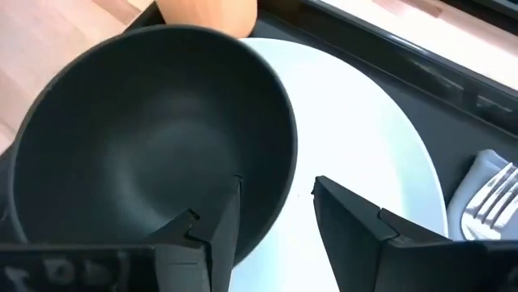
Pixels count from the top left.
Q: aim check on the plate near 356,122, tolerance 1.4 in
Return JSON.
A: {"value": false}
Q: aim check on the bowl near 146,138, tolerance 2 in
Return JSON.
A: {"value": false}
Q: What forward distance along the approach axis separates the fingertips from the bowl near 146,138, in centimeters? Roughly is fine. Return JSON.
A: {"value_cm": 8}
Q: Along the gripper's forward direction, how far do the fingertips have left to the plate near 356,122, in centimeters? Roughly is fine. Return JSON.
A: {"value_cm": 11}
